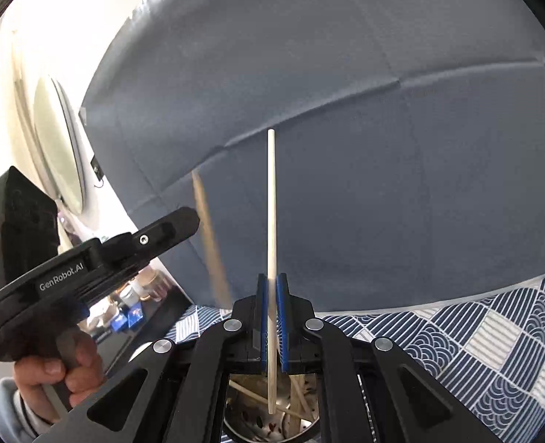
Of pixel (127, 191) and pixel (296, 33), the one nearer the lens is pixel (296, 33).
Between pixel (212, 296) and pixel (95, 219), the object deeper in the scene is pixel (95, 219).
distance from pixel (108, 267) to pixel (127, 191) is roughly 416 mm
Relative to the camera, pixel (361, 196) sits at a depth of 231 mm.
